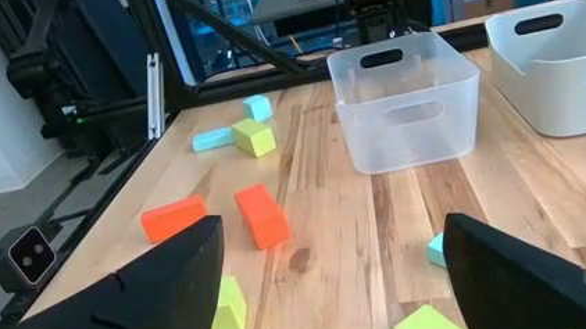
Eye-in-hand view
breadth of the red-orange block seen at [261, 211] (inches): 1.3
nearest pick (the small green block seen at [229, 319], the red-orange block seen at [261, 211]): small green block
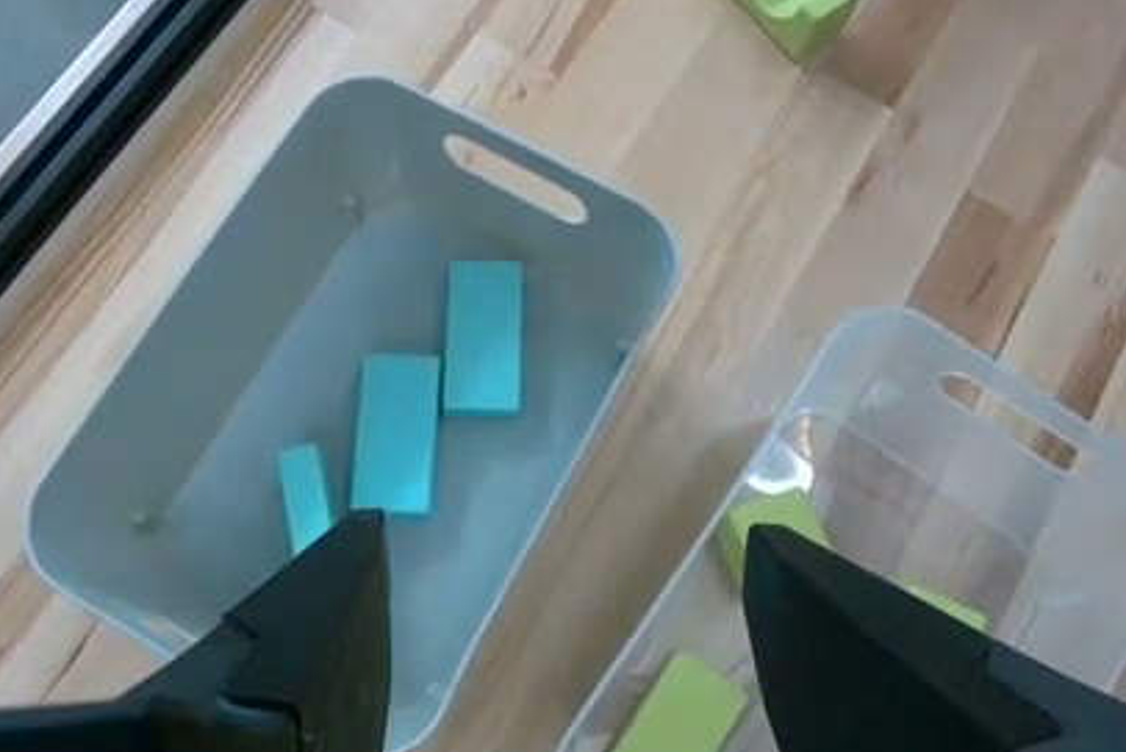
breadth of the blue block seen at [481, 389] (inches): 1.1
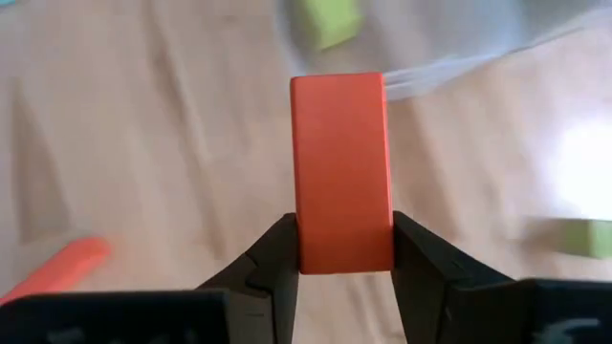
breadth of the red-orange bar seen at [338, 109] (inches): 1.1
